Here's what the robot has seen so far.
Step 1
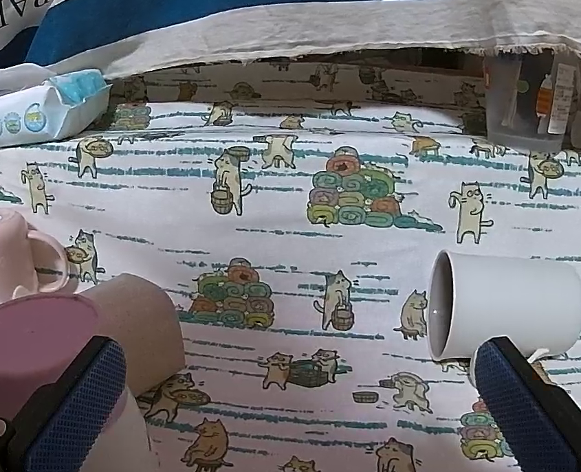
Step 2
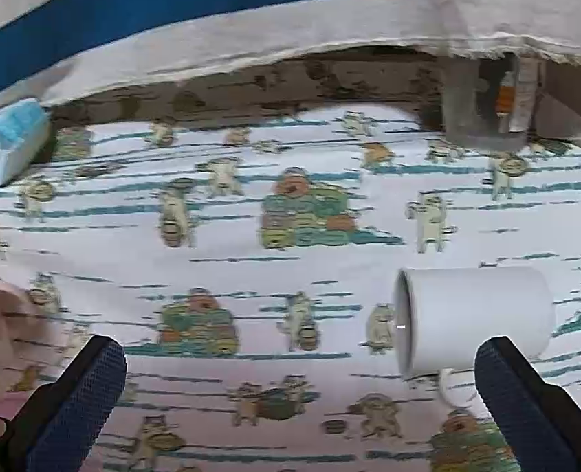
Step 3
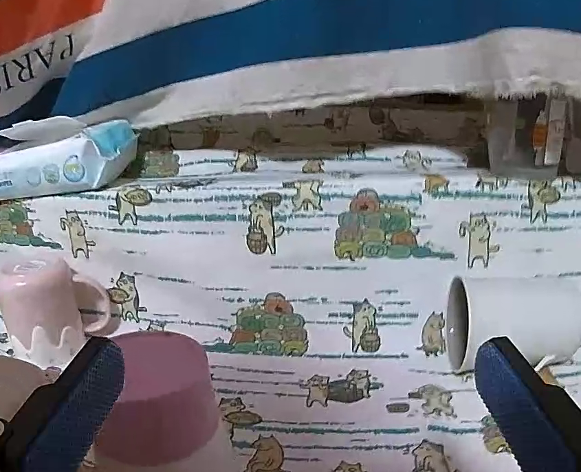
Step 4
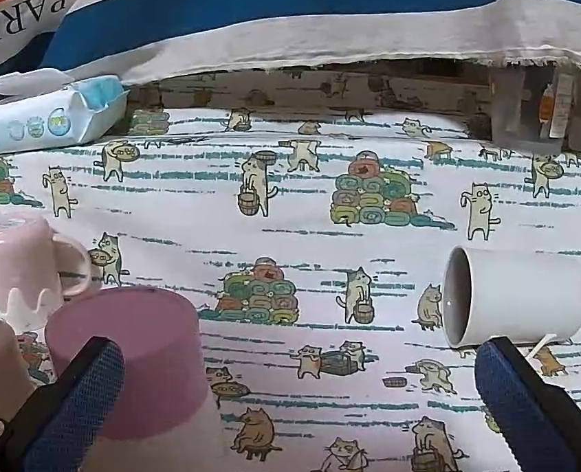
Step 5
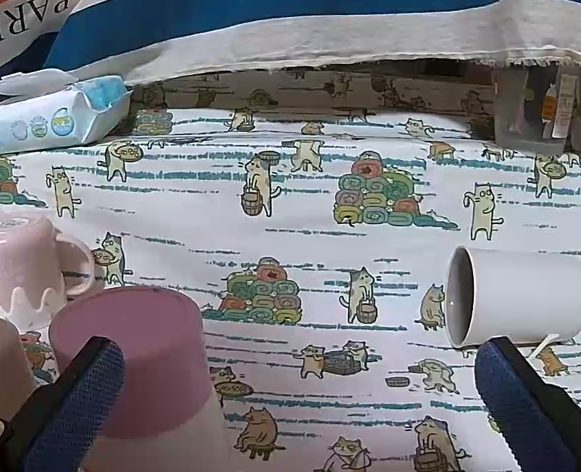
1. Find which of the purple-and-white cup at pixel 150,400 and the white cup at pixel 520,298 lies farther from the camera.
white cup
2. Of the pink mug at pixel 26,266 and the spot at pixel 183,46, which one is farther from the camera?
spot at pixel 183,46
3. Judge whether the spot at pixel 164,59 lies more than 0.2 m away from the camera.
yes
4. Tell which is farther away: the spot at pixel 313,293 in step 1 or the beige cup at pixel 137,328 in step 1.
spot at pixel 313,293 in step 1
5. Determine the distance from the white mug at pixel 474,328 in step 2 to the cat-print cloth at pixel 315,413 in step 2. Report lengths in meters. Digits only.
0.122
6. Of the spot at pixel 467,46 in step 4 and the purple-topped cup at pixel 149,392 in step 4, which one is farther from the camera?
spot at pixel 467,46 in step 4
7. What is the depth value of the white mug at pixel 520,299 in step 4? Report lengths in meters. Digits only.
0.280
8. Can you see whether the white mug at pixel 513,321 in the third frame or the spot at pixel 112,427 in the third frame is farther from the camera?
white mug at pixel 513,321 in the third frame
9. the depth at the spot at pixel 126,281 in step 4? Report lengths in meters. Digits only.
0.385
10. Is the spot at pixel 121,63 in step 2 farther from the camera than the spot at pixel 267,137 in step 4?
no
